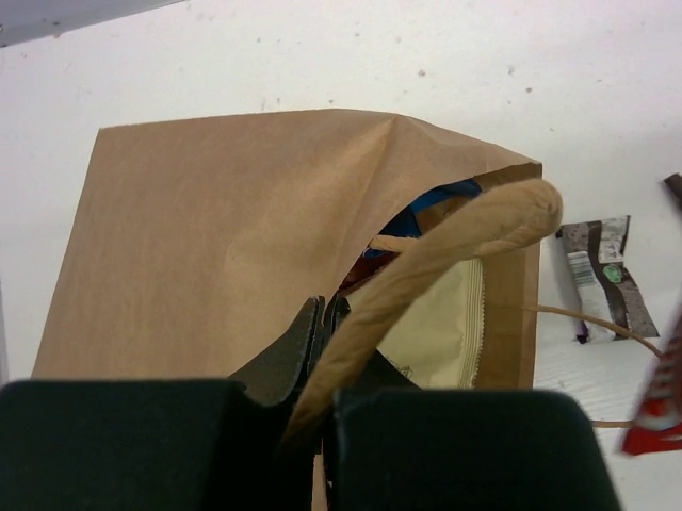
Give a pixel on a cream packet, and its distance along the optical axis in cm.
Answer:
(439, 331), 29.6 cm

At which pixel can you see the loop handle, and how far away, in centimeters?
(426, 267), 8.7 centimeters

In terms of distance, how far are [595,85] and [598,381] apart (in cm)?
28.9

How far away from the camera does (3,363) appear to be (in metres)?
0.401

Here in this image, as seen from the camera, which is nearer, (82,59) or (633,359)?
(633,359)

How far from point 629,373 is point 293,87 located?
16.60 inches

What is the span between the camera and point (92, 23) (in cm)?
46.7

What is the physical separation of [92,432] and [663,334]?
1.491ft

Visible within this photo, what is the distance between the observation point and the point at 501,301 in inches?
11.46

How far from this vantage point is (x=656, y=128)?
40.3 centimetres

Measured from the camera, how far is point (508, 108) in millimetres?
416

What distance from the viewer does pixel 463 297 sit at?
0.296 meters

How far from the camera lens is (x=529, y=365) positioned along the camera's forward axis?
0.279 metres

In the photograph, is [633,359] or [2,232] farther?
[2,232]

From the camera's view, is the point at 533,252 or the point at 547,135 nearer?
the point at 533,252

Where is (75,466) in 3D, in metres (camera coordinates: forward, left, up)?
(0.033, 0.022, -0.017)

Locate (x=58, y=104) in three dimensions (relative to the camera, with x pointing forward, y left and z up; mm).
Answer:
(448, 316, 168)

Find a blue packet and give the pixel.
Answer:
[432, 203]

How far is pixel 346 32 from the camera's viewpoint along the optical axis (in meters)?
0.442

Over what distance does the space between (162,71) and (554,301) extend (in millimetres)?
465
